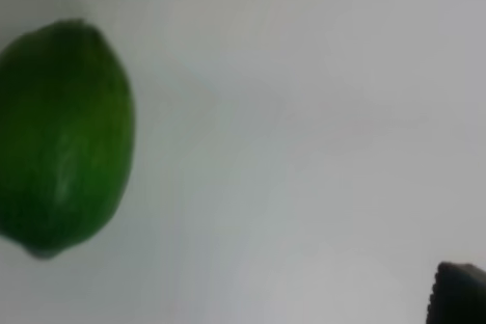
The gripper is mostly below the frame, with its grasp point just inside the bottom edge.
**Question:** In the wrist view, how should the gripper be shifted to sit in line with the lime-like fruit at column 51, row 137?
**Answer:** Just 3.3 centimeters left and 0.2 centimeters up.

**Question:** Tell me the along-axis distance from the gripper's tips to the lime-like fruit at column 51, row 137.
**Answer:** About 8.6 centimeters.

